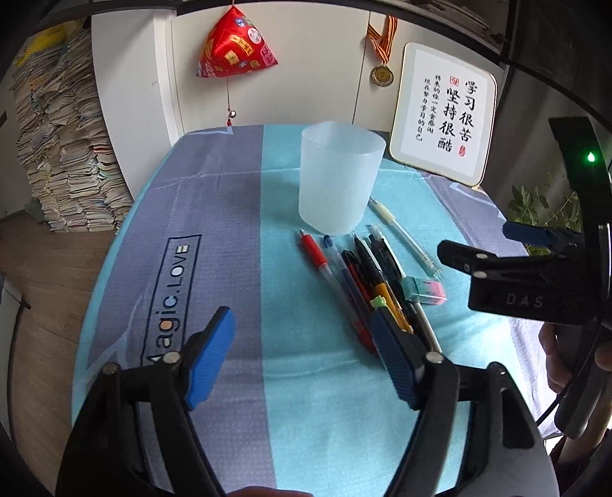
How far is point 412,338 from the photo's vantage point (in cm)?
8.0

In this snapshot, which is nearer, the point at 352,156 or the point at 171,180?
the point at 352,156

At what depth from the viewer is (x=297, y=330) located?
174 millimetres

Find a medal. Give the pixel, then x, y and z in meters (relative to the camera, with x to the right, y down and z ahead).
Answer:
[381, 75], at (0.206, -0.485, 0.496)

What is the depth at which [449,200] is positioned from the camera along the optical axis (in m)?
0.31

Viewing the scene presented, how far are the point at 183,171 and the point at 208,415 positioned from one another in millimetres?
318

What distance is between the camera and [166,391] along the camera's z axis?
0.177 ft

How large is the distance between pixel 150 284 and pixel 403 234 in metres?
0.27

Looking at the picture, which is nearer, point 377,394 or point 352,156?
point 377,394

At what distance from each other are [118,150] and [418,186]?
84.1 cm

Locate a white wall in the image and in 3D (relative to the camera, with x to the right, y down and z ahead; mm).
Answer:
[317, 77], at (27, -466, 509)

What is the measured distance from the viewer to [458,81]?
0.885 feet

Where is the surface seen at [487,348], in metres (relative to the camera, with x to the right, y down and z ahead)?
(0.177, 0.097, 0.164)

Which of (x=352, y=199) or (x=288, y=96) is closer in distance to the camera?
(x=352, y=199)

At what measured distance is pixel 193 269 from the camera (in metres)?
0.20

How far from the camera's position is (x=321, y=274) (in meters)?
0.21

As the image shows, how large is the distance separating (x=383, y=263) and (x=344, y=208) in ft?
0.21

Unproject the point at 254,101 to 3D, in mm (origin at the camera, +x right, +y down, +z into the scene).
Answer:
(-148, -413, 551)

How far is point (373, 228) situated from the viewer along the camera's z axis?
0.25m

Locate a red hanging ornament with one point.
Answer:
[235,46]
